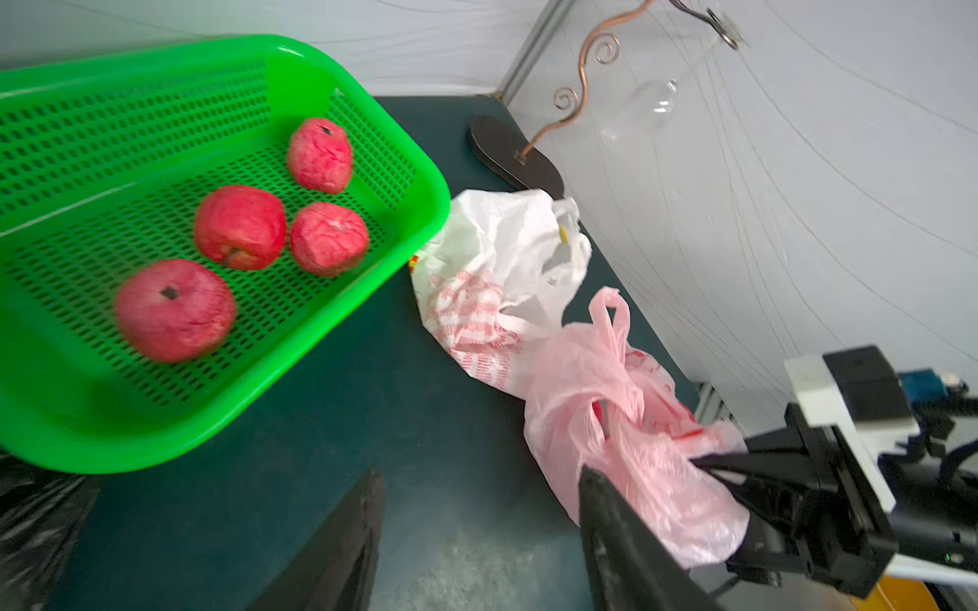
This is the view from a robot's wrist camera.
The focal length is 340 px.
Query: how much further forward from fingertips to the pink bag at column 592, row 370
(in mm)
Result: 202 millimetres.
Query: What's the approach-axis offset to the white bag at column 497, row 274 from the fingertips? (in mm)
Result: 336 millimetres or so.
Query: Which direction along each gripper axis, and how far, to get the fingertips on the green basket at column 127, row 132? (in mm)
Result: Move 306 millimetres left, 73 millimetres up and 259 millimetres forward.
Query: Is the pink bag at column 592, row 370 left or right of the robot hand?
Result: Right!
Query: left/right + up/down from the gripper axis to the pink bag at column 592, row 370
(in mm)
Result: The alignment correction needed for the pink bag at column 592, row 370 in the end effector's frame is 105 millimetres right and 121 millimetres down.
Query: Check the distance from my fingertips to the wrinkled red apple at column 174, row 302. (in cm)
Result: That's about 27.6 centimetres.
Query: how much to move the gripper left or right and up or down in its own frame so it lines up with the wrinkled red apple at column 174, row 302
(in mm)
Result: Go 225 millimetres left and 28 millimetres down.
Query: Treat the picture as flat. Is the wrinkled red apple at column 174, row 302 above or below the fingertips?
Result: The wrinkled red apple at column 174, row 302 appears above the fingertips in the picture.
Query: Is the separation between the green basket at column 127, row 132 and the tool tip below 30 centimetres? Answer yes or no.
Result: No.
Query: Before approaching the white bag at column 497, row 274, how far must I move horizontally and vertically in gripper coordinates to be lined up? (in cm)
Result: Aligning the claw with the white bag at column 497, row 274 in the end effector's frame takes 1.7 centimetres right and 8.5 centimetres down.
